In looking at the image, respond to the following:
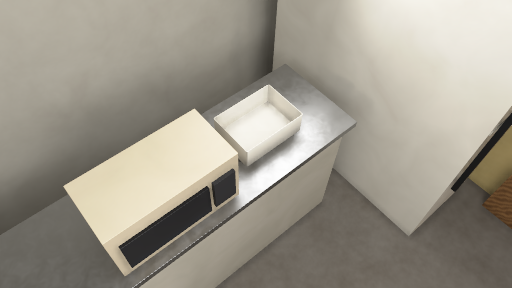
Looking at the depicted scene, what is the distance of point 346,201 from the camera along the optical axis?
9.668 feet

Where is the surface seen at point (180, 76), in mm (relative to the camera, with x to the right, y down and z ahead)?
(-499, -446, 2803)

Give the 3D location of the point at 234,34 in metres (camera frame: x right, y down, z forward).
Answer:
(-0.147, -0.746, 2.891)

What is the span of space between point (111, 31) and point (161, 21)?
0.303 meters

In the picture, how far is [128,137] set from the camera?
2855 millimetres

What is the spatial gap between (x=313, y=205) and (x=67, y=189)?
1.703 metres

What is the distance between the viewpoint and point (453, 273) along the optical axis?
266.9 cm

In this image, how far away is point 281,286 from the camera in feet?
8.526

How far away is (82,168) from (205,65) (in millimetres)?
1056

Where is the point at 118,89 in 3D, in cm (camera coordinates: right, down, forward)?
(-81.4, -32.3, 251.2)

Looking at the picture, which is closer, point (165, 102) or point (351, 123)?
point (351, 123)

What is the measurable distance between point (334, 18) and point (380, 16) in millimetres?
312

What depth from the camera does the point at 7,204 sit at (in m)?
2.521

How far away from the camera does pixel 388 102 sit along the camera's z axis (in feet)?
7.479

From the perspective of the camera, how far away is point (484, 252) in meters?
2.754

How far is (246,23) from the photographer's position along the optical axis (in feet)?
9.512

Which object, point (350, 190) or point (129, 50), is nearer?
point (129, 50)

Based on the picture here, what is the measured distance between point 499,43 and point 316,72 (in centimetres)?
116.2

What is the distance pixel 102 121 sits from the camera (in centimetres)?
259.6

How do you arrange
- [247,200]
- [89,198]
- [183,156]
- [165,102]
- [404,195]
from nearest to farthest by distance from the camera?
1. [89,198]
2. [183,156]
3. [247,200]
4. [404,195]
5. [165,102]

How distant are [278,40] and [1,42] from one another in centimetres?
158.2

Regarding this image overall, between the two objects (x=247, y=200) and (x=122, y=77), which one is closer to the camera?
(x=247, y=200)

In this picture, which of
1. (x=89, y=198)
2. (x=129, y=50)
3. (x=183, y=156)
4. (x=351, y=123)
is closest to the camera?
(x=89, y=198)
